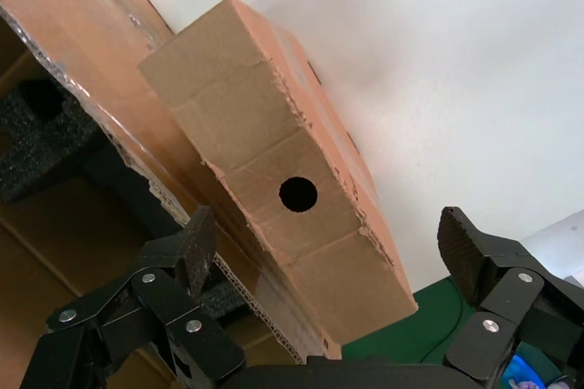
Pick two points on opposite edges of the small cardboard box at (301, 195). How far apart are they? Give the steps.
True size: about 17.9 cm
Endpoints: (197, 20), (380, 327)
Size in the image = sqrt((380 - 197)^2 + (327 - 20)^2) = 357 px
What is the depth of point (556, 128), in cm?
39.0
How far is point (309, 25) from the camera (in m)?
0.354
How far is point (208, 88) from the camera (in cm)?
15.5
